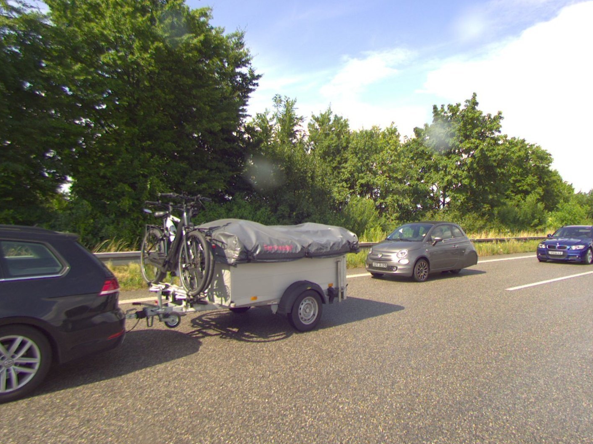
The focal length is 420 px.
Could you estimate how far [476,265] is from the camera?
13854 millimetres

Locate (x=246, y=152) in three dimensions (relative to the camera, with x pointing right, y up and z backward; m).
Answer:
(-2.13, 2.89, -18.07)

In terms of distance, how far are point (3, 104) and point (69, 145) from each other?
6.23ft

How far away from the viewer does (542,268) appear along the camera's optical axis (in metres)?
13.0

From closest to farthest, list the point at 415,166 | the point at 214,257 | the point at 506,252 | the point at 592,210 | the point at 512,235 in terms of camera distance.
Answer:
1. the point at 214,257
2. the point at 506,252
3. the point at 512,235
4. the point at 415,166
5. the point at 592,210

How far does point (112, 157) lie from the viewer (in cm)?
1364

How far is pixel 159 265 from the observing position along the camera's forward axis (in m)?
5.81

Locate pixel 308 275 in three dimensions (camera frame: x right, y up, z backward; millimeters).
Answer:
(169, -732, -5923)

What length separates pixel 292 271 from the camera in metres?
5.74

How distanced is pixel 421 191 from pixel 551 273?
14868 millimetres

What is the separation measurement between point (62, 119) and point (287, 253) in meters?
9.83

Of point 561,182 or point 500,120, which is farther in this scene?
point 561,182

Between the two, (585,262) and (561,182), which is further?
(561,182)

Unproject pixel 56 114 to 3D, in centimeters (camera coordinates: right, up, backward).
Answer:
(-670, 288, -1190)

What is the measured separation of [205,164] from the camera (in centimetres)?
1539

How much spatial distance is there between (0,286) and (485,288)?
8.71 metres

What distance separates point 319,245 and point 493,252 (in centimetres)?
1617

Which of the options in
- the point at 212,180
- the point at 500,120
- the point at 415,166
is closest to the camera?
the point at 212,180

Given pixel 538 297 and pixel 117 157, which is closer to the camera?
pixel 538 297

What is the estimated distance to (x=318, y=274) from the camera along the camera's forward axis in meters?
6.04

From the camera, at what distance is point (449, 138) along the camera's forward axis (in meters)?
25.2

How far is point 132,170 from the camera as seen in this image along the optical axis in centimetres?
1299

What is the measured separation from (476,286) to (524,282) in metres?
1.53
